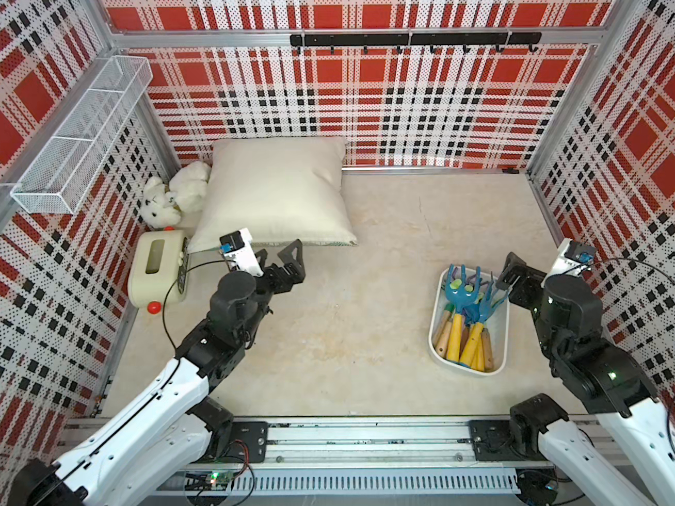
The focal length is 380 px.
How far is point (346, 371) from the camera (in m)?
0.846
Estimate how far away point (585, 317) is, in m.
0.493
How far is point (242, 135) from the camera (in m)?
1.195
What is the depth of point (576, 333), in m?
0.501
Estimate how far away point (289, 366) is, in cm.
84.5
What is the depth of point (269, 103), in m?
1.098
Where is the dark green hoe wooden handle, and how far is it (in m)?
(489, 364), 0.828 m
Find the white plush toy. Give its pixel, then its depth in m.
(164, 204), 1.050 m
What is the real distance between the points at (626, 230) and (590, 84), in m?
0.393
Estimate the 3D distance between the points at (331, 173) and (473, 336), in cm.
55.8
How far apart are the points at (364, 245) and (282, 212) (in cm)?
24.8
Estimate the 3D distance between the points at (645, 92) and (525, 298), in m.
0.571
